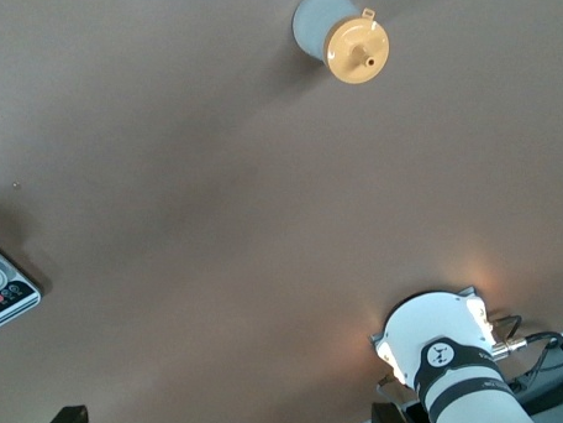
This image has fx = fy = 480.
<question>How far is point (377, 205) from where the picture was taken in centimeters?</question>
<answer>about 67.4 cm</answer>
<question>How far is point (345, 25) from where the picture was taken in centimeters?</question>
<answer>about 40.2 cm</answer>
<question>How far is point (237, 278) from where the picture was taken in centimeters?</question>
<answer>about 70.7 cm</answer>
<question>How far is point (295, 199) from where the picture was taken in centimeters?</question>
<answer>about 65.4 cm</answer>
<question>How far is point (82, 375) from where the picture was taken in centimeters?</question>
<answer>about 76.8 cm</answer>
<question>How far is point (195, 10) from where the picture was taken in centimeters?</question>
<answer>about 52.7 cm</answer>
